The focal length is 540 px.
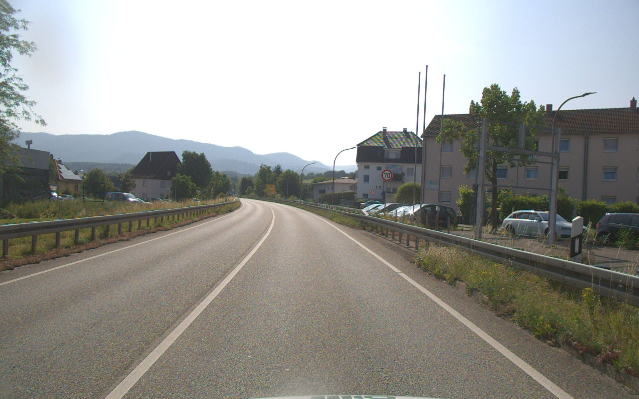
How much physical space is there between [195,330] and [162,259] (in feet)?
24.4

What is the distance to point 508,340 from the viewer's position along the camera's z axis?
587cm

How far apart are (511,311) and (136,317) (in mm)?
4809

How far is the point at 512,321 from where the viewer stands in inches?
267

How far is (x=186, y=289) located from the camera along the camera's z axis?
8.83 m

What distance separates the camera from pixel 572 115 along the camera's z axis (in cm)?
5516

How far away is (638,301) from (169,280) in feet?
24.6

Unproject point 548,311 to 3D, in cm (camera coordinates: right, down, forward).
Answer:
(255, 125, 612)

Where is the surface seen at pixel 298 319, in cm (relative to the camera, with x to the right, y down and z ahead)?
(-33, 147, 674)

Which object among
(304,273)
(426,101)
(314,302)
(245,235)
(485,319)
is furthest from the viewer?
(426,101)

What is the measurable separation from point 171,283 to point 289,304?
2.92m

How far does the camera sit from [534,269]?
7768mm

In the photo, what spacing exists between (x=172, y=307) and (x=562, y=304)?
5041mm

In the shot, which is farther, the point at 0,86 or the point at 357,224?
the point at 0,86

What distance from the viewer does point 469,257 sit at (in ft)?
33.1

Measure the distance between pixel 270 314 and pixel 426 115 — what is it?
21615mm

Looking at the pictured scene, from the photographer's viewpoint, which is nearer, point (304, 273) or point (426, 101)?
point (304, 273)

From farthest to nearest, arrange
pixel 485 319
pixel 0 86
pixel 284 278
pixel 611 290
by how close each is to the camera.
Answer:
pixel 0 86 → pixel 284 278 → pixel 485 319 → pixel 611 290

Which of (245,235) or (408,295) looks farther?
(245,235)

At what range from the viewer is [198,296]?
27.2 ft

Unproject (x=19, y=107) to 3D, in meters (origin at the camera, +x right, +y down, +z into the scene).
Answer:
(-20.02, -5.55, 35.27)

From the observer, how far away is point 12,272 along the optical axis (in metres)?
10.8

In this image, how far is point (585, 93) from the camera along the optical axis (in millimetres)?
25468
